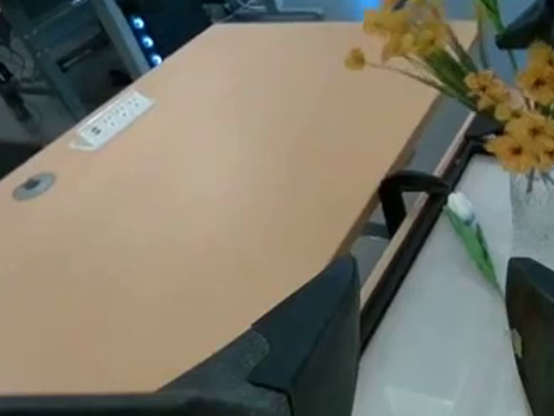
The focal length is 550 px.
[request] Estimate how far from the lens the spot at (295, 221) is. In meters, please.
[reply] 0.777m
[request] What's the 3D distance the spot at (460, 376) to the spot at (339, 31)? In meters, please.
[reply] 0.924m
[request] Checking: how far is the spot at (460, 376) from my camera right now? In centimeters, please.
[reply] 53.8cm
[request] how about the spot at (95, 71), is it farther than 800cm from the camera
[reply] no
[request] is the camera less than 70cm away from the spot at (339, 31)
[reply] no
